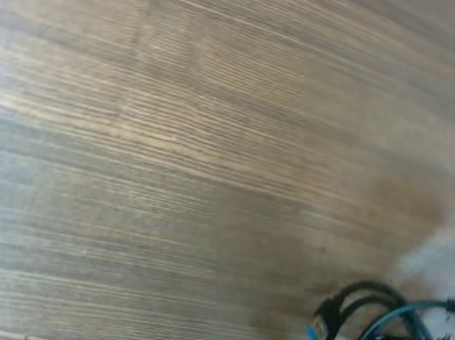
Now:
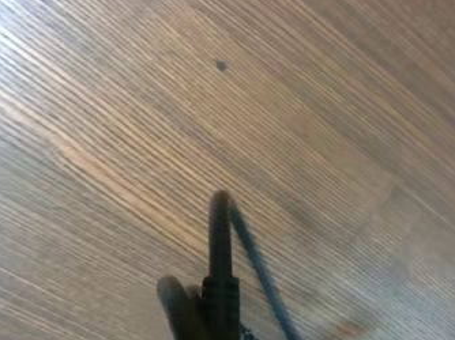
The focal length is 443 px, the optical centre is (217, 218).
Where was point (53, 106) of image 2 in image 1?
out of view
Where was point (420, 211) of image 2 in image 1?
[186, 10]
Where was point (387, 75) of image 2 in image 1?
out of view
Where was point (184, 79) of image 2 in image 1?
out of view
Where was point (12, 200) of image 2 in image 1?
out of view
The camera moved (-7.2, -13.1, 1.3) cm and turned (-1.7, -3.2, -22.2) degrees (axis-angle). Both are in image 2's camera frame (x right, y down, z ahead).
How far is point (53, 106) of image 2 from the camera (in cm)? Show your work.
Same point in image 1: out of view, so can't triangulate
Depth: about 20.5 cm
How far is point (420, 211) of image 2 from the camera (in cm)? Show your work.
Same point in image 1: (186, 10)
Lens distortion: small
Without the rotation = (186, 10) rotated by (1.7, 3.2, 22.2) degrees = (295, 2)
Parallax in y = 2 - 211 = -209 px
Pixels from centre = 2 - 218 = -216 px
Depth = (focal length * move down - pixels from centre * move ahead) / parallax = (443 * (-13.1) - (-216) * 1.3) / (-209) = (-5803.3 - (-280.8)) / (-209) = -5522.5 / (-209) = 26.4 cm
